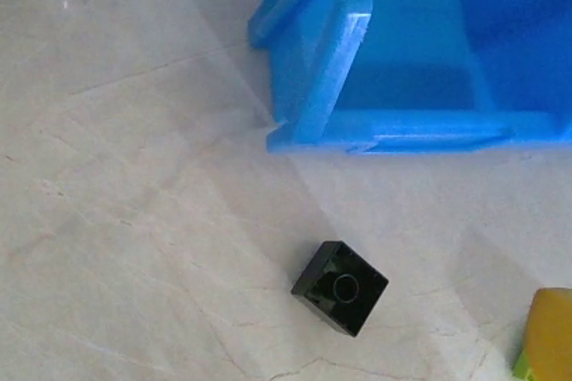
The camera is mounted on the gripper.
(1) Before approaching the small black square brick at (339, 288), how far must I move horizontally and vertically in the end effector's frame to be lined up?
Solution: right: 4.3 cm and down: 11.2 cm
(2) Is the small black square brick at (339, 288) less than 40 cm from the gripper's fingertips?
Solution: yes
